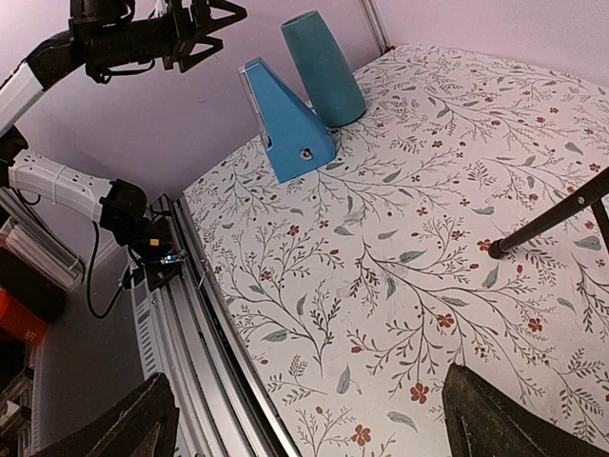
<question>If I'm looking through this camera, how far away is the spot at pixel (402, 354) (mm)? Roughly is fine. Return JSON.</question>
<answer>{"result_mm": 278}</answer>
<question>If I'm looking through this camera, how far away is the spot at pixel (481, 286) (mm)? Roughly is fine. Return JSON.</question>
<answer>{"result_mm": 286}</answer>
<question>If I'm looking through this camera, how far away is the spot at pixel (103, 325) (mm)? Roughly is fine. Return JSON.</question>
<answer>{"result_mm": 509}</answer>
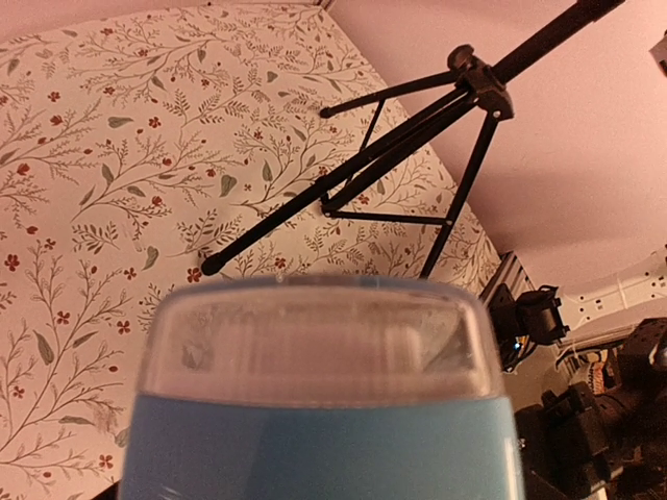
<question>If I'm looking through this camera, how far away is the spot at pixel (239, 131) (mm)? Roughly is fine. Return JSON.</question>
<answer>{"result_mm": 451}</answer>
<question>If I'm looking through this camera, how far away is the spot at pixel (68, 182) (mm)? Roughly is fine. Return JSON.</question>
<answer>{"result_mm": 307}</answer>
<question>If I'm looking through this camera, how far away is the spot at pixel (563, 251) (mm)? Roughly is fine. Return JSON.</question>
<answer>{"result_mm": 654}</answer>
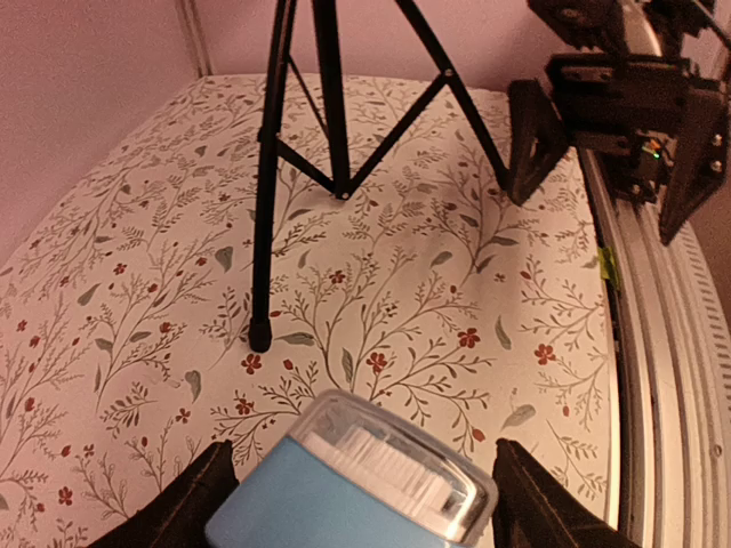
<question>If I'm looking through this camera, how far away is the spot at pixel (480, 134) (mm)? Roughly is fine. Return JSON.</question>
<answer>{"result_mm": 349}</answer>
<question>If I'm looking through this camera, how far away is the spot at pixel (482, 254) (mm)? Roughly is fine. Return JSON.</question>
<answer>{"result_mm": 348}</answer>
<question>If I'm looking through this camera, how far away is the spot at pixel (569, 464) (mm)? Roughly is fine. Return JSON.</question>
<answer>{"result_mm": 219}</answer>
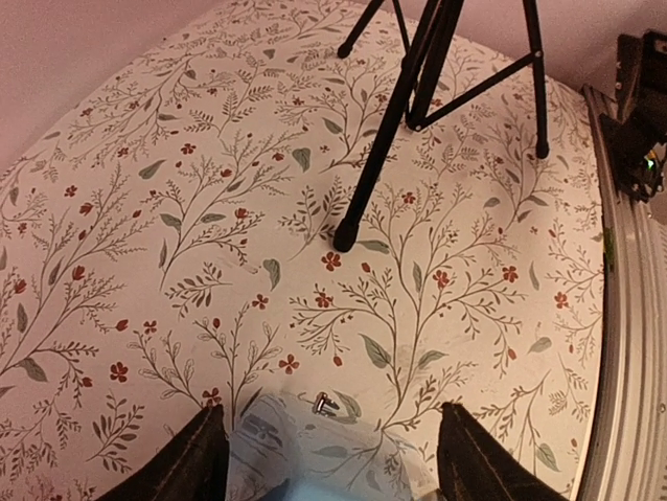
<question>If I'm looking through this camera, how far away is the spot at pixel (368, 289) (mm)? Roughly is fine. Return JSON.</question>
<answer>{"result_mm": 289}</answer>
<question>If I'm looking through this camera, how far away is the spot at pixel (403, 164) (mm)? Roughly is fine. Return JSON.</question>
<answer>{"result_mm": 363}</answer>
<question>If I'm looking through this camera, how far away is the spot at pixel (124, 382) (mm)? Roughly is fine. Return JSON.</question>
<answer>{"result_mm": 229}</answer>
